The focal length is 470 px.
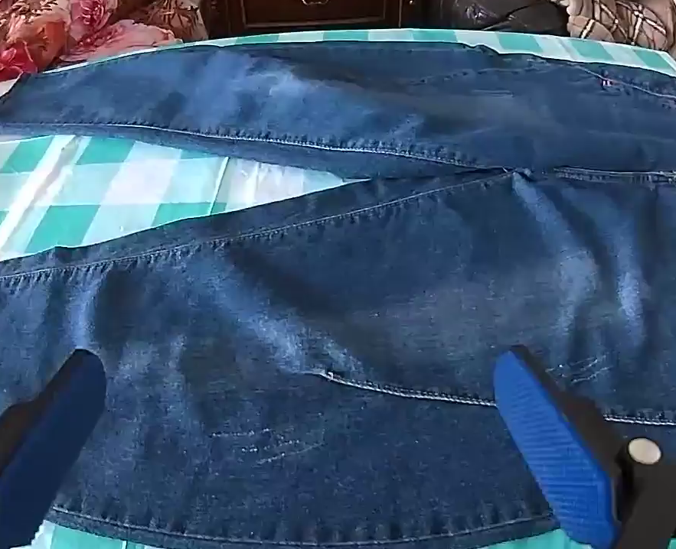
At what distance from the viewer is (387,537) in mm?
198

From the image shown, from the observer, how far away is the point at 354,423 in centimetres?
23.4

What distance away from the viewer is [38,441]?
71 mm

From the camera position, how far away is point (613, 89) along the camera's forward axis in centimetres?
41.9

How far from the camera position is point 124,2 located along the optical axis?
895 millimetres

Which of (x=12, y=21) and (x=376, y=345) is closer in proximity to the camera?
(x=376, y=345)

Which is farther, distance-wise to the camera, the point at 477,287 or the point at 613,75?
the point at 613,75

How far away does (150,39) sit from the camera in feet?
2.775

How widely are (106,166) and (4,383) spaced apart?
221mm

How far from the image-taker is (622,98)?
0.404 m

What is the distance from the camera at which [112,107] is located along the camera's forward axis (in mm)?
435

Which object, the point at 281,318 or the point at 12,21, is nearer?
the point at 281,318

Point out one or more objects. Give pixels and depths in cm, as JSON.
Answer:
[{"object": "checked cloth", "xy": [13, 192], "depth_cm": 37.0}, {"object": "jeans", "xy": [380, 253], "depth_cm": 30.4}]

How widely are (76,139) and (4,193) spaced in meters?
0.095

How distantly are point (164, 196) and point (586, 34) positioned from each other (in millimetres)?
712

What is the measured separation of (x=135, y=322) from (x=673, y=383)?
13.12 inches

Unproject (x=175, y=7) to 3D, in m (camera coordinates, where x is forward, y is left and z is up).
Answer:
(0.970, 0.391, 0.649)

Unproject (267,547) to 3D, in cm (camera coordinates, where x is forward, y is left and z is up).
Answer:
(19.6, 3.0, -13.0)
